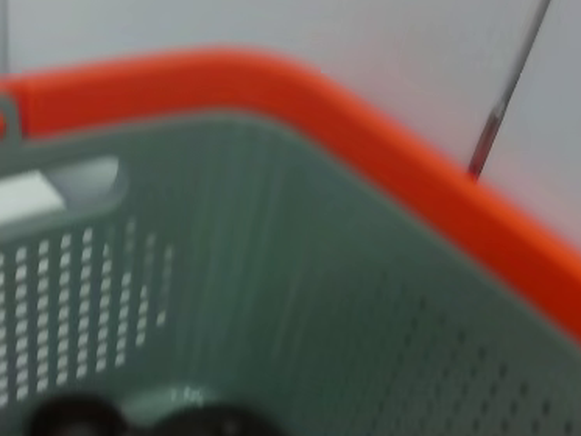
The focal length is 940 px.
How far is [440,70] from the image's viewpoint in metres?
0.368

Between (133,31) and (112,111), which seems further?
(133,31)

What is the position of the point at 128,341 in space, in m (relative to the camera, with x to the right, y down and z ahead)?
(-0.079, 0.061, 0.455)

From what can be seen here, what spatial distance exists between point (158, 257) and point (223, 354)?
0.075 m

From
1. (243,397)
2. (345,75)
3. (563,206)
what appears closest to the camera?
(563,206)

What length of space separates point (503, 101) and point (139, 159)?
148 millimetres

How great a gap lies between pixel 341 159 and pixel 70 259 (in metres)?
0.124

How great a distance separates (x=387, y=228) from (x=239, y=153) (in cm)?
7.3

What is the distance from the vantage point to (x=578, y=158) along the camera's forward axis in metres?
0.332

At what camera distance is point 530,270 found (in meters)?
0.342

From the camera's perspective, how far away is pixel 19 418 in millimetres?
442

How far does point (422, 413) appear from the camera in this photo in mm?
401

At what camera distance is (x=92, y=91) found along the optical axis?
1.195 feet

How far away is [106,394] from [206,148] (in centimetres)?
14.7

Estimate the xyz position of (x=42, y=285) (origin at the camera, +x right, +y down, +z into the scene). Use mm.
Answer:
(-107, 29, 403)

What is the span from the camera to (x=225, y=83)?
1.302 feet

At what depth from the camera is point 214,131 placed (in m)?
0.401

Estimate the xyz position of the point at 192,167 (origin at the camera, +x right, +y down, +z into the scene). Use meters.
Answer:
(-0.043, -0.022, 0.408)

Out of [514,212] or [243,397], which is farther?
[243,397]

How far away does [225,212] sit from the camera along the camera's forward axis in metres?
0.425

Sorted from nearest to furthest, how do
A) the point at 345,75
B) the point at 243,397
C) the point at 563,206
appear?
the point at 563,206 < the point at 345,75 < the point at 243,397

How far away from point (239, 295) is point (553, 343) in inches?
6.37
